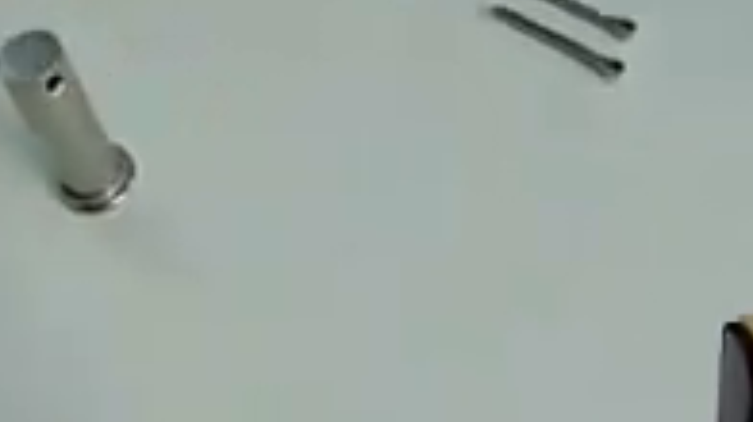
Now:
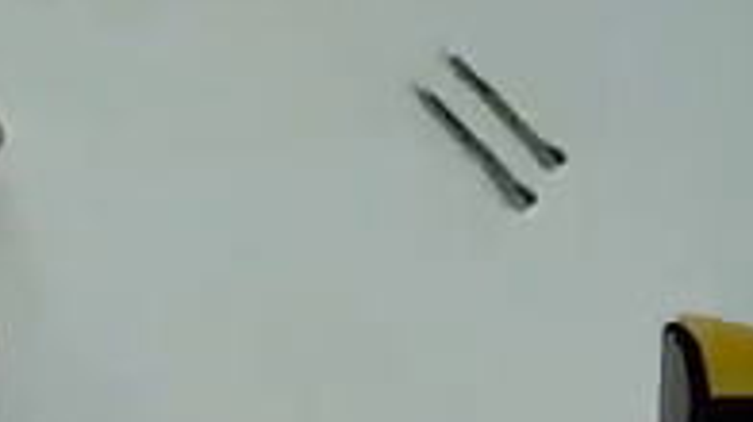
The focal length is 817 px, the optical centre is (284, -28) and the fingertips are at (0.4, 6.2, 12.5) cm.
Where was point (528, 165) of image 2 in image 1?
[605, 40]
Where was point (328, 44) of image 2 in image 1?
out of view
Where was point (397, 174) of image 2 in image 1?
[499, 86]
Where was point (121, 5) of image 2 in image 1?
[198, 19]
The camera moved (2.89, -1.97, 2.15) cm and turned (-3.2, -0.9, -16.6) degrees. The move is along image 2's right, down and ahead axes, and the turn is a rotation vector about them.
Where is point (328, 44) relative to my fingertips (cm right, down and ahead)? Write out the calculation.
In image 1: out of view, so can't triangulate
Depth ≈ 27.4 cm
Right of the camera = (x - centre x) × depth / focal length = (328 - 284) × 27.4 / 817 = 1.5 cm
Down from the camera = (y - centre y) × depth / focal length = (44 - (-28)) × 27.4 / 817 = 2.4 cm
Offset = (right, down, depth) - fingertips = (1.5, 2.4, 27.4) - (0.4, 6.2, 12.5) = (1.1, -3.8, 14.9) cm
Is that point where the fingertips would close? no
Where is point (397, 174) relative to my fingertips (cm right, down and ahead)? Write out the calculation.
In image 1: (499, 86)
Lens distortion: small
With the camera's turn undone = (499, 86) rotated by (3.2, 0.9, 16.6) degrees = (476, 99)
Parallax in x = 476 - 397 = 79 px
Pixels from centre = 476 - 284 = 192 px
Depth = (focal length × move right - pixels from centre × move ahead) / parallax = (817 × 2.89 - 192 × 2.15) / 79 = (2361.13 - 412.8) / 79 = 1948.33 / 79 = 24.7 cm
Right of the camera ≈ 3.5 cm
Down from the camera ≈ 6.3 cm
Offset = (right, down, depth) - fingertips = (3.5, 6.3, 24.7) - (0.4, 6.2, 12.5) = (3.1, 0.1, 12.2) cm
Is that point where the fingertips would close? no
